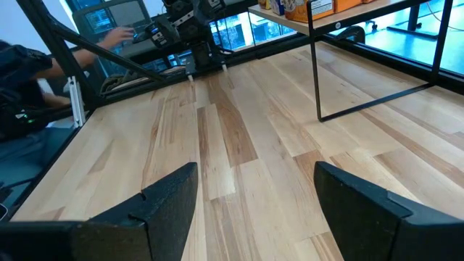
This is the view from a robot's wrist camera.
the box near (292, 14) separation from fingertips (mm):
330
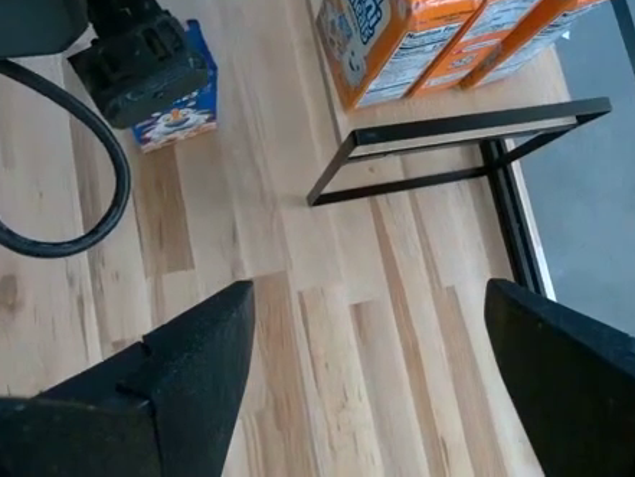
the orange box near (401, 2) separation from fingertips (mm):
170
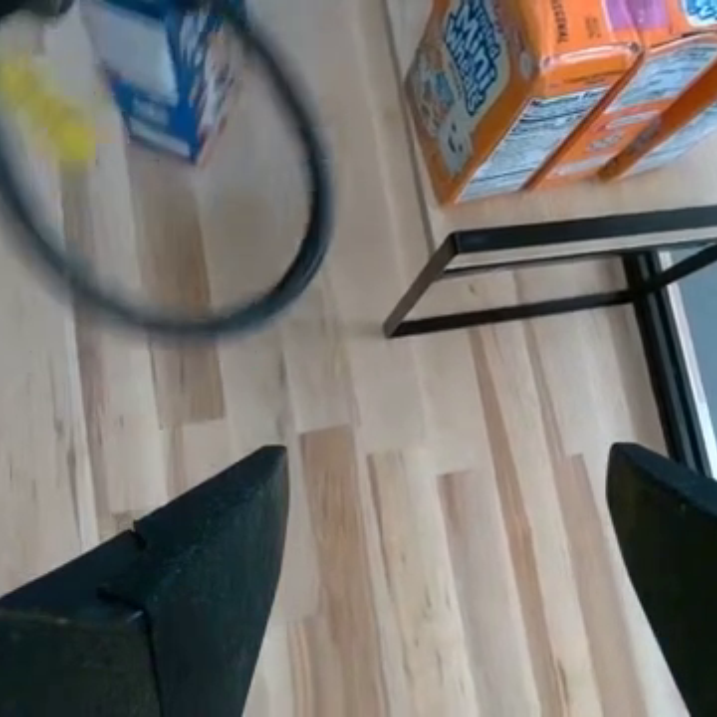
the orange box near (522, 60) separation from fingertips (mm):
175
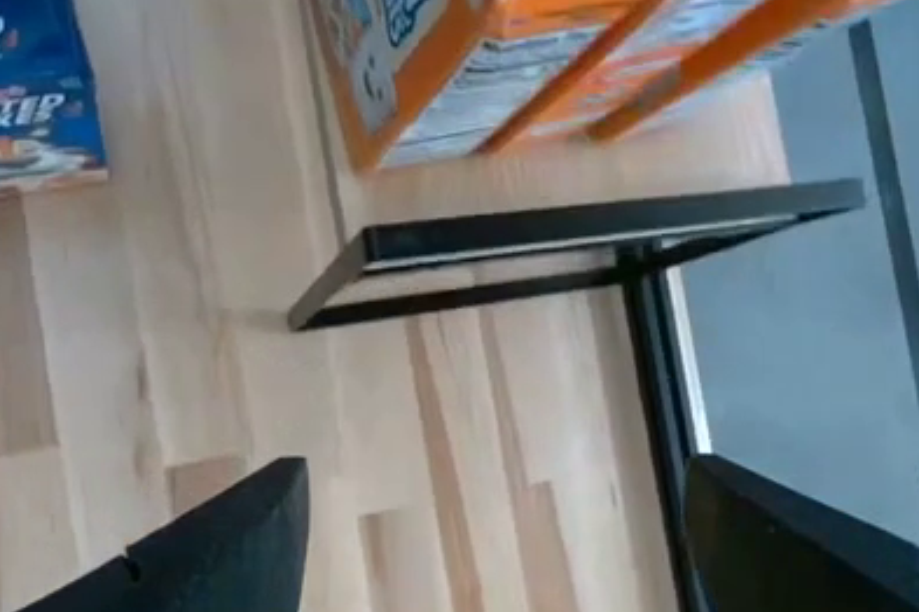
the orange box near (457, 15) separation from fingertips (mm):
112
